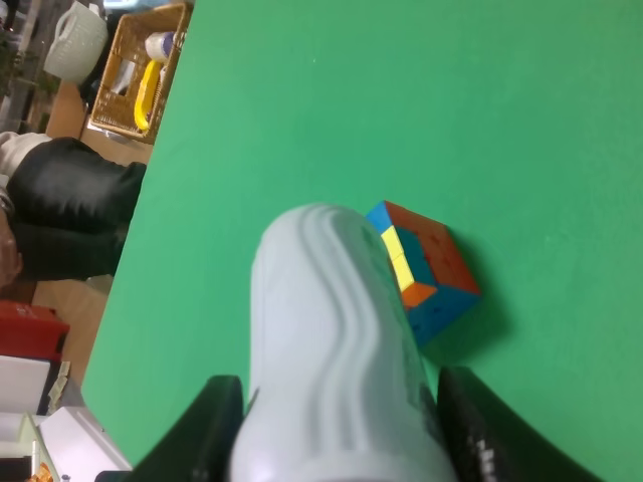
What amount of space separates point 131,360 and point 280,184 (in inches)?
10.24

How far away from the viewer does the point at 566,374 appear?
284 millimetres

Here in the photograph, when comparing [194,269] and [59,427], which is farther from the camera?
[59,427]

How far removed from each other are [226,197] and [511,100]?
0.300 meters

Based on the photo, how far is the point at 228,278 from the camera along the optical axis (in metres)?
0.528

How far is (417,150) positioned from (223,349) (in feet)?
0.767

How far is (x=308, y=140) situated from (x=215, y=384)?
0.401 metres

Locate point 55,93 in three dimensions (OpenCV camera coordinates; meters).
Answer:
(-1.572, -0.905, 3.649)

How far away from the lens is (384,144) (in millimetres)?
422

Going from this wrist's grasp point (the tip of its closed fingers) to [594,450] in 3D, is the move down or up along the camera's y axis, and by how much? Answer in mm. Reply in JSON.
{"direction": "down", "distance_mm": 59}

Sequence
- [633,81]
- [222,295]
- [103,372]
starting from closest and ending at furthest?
1. [633,81]
2. [222,295]
3. [103,372]

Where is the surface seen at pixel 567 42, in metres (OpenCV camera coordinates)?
(0.132, -0.108, 0.326)

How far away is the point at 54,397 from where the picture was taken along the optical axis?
3047mm

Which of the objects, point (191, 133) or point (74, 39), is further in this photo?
point (74, 39)

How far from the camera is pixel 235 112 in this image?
0.600 metres

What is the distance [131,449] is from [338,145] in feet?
1.140

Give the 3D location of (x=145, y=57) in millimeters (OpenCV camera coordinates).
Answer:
(-542, -585, 1901)

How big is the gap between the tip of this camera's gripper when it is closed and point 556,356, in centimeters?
20.3

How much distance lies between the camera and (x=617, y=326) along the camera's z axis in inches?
10.71

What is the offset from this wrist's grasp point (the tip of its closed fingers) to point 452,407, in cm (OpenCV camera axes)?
(1.9, -0.2, -1.1)

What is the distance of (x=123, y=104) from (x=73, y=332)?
1607 millimetres

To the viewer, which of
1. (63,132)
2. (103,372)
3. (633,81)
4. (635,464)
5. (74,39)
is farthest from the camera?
(63,132)

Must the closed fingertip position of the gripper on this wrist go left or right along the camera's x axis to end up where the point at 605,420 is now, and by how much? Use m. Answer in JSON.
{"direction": "right", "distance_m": 0.120}

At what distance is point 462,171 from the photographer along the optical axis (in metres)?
0.360

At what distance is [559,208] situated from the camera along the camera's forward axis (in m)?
0.307

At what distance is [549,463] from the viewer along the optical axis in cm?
8.2

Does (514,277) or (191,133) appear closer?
(514,277)
